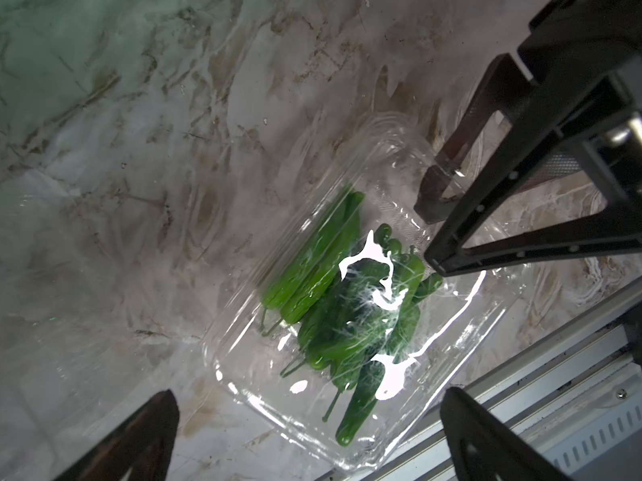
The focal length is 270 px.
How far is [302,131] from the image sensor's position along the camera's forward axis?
204 millimetres

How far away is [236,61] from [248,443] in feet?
0.908

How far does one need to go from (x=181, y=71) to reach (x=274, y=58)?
65 millimetres

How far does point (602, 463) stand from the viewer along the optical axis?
0.277 metres

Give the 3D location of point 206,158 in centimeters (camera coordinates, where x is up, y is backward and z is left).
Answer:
(5.6, -19.5, 8.3)

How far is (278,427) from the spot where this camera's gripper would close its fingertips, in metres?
0.160

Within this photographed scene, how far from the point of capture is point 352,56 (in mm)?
206

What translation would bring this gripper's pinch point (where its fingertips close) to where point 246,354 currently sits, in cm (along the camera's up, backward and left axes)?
(-3.2, -11.7, 5.6)

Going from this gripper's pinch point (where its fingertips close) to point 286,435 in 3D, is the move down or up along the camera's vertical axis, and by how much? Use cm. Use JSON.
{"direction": "down", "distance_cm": 10.0}

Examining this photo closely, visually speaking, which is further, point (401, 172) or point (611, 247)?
point (401, 172)

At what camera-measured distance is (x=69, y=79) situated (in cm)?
17.7

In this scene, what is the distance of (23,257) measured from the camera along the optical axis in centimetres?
18.0

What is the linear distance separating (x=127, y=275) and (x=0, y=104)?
0.129 metres

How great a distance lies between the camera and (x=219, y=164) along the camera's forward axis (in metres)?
0.196

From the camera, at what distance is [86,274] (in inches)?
7.37

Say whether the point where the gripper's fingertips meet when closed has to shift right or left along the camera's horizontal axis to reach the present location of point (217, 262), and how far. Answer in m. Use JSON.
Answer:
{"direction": "left", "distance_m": 0.075}

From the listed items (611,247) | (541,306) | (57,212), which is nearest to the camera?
(611,247)

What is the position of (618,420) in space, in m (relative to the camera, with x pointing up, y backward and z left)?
(-0.168, -0.275, -0.297)

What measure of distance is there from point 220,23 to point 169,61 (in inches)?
1.70

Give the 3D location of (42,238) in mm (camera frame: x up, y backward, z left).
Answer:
(1, -181, 194)

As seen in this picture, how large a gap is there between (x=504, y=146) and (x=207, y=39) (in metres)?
0.196

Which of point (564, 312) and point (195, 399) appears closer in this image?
point (195, 399)

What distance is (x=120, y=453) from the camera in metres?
0.064

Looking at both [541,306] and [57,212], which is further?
[541,306]

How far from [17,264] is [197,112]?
15.9cm

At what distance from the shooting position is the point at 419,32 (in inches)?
8.36

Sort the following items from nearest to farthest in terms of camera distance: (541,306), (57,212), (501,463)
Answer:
(501,463) < (57,212) < (541,306)
